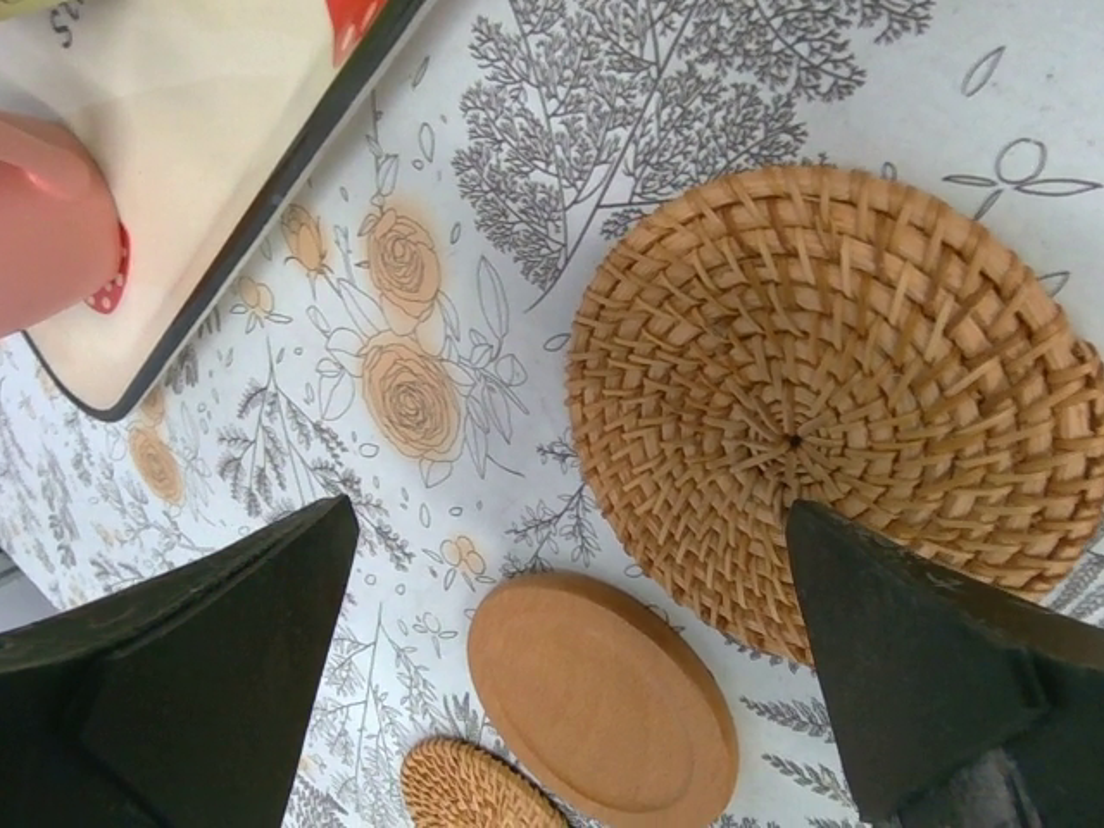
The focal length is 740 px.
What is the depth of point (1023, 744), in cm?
7.0
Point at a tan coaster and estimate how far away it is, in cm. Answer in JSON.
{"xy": [594, 685], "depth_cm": 21.2}
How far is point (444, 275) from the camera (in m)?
0.190
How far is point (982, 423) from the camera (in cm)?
12.7
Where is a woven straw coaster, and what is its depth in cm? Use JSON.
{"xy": [827, 352], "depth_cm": 13.7}
